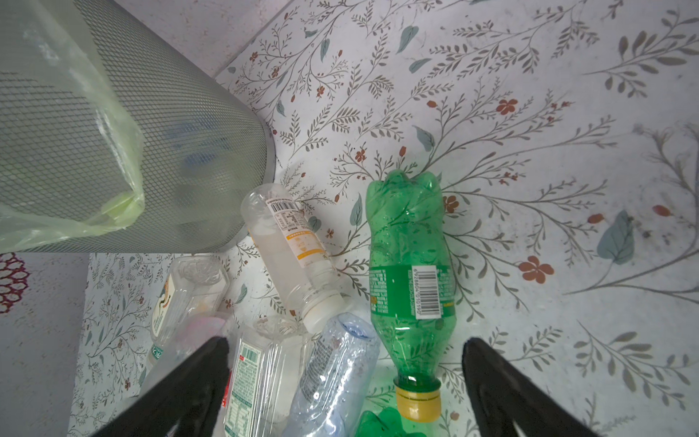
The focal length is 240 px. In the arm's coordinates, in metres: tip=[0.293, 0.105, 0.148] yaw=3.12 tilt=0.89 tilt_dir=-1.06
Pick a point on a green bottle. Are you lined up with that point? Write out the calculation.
Green bottle: at (410, 272)
Going straight down, the gripper lands at: (406, 324)
Offset right in the image ≈ 0.005 m
Offset up in the image ≈ 0.030 m
Image right, in the arm's axes = (cos(yaw), sin(yaw)) = (cos(3.12), sin(3.12)) = (-1.000, 0.022)
Image up, in the arm's axes = (-sin(yaw), cos(yaw)) = (-0.022, -1.000)
Move = offset right × image right + offset up × image up = 0.005 × (-1.000, 0.022) + 0.030 × (-0.022, -1.000) = (-0.006, -0.030) m
Goal = tip + move = (0.293, 0.105) + (-0.006, -0.030) = (0.287, 0.075) m
Distance to move = √((-0.006)² + (-0.030)²) = 0.031 m
Lined up (within 0.02 m)? 0.031 ≥ 0.02, so no
